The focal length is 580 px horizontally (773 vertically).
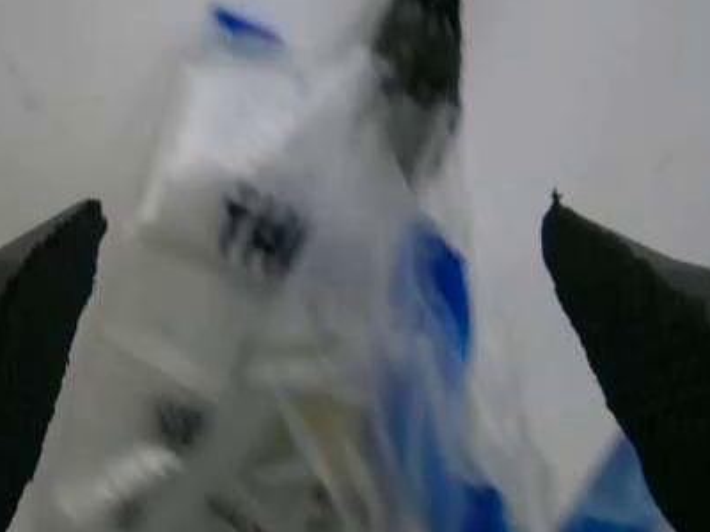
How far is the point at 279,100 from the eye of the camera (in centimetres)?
37.7

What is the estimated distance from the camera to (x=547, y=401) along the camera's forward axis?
0.75 metres

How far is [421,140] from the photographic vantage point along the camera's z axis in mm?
438

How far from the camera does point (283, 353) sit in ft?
1.46

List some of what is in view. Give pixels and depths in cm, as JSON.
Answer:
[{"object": "bag", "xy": [293, 309], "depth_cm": 43.5}]

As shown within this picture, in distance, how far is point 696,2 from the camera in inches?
21.98

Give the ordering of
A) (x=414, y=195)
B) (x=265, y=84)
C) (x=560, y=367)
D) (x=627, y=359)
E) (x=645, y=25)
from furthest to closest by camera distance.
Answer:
1. (x=560, y=367)
2. (x=645, y=25)
3. (x=414, y=195)
4. (x=265, y=84)
5. (x=627, y=359)

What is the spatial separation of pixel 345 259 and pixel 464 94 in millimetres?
153

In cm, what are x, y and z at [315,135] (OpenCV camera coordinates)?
(-2.8, -6.8, 39.6)

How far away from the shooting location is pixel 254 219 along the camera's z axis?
393mm

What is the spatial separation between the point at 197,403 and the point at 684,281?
38.2cm

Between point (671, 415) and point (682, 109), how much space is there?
0.60m

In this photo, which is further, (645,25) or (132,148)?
(645,25)

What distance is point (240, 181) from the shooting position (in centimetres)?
37.7

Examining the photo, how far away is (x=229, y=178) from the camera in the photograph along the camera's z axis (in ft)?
1.22

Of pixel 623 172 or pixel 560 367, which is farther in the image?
pixel 560 367

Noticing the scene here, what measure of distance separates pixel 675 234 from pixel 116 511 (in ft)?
2.05

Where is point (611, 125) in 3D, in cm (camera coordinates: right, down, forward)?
(24.2, -10.2, 58.2)
